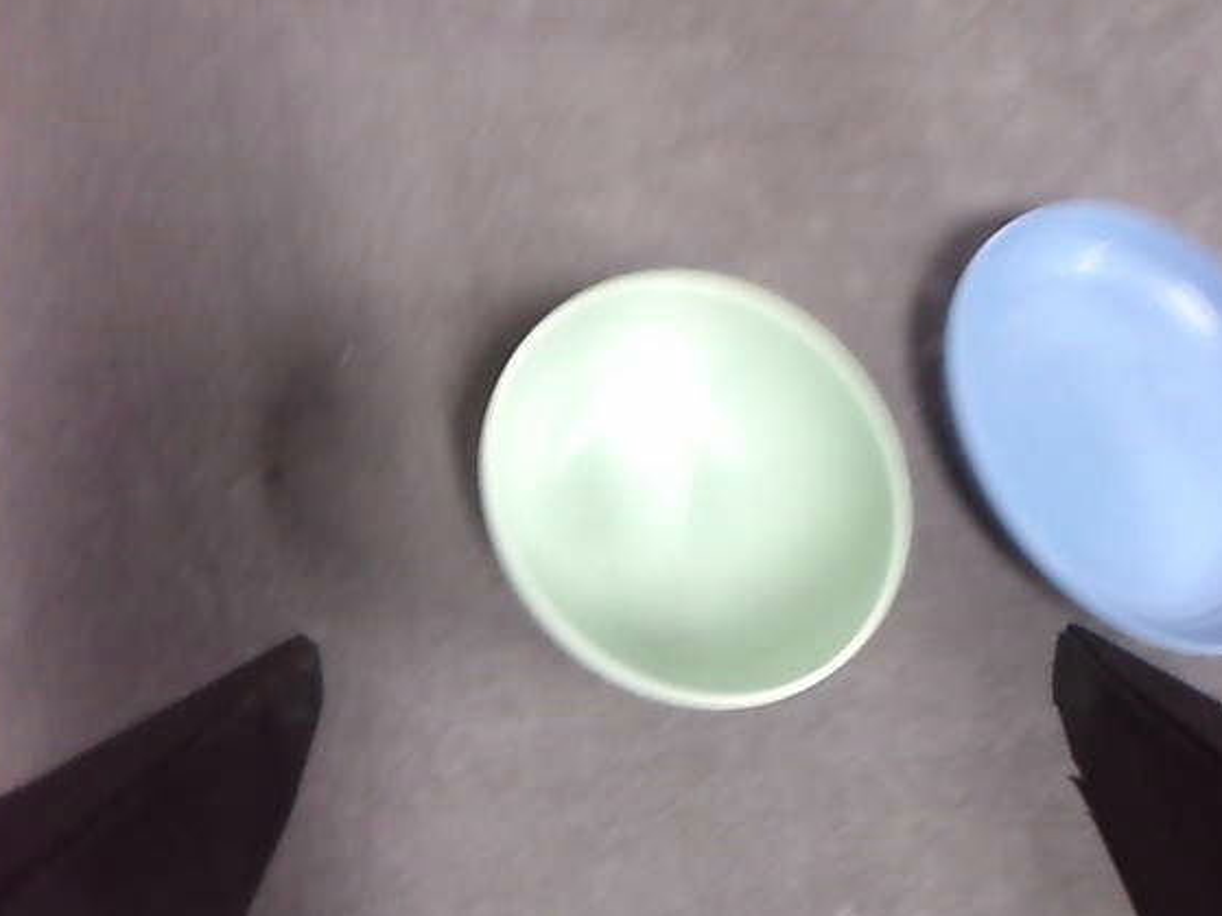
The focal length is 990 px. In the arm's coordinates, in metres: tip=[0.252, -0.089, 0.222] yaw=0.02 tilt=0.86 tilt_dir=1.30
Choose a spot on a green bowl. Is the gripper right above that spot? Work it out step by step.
Green bowl: pixel (696, 488)
Going straight down, the gripper lands at: (476, 807)
Offset right in the image ≈ 0.065 m
Offset up in the image ≈ 0.107 m
Image right, in the arm's axes = (cos(yaw), sin(yaw)) = (cos(0.02), sin(0.02)) = (1.000, 0.020)
Image up, in the arm's axes = (-sin(yaw), cos(yaw)) = (-0.020, 1.000)
Move = offset right × image right + offset up × image up = 0.065 × (1.000, 0.020) + 0.107 × (-0.020, 1.000) = (0.063, 0.108) m
Goal = tip + move = (0.252, -0.089) + (0.063, 0.108) = (0.315, 0.019) m
Distance to move = √(0.063² + 0.108²) = 0.125 m
Lined up (within 0.02 m)? 0.125 ≥ 0.02, so no
